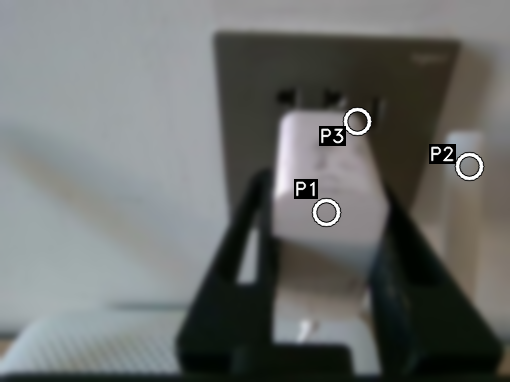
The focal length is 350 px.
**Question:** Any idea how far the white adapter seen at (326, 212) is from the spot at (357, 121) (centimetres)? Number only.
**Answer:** 4.8

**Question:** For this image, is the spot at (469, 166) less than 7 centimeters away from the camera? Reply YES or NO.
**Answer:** NO

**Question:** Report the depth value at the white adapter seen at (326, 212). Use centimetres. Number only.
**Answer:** 9.3

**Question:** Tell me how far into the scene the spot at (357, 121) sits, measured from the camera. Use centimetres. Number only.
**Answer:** 12.5

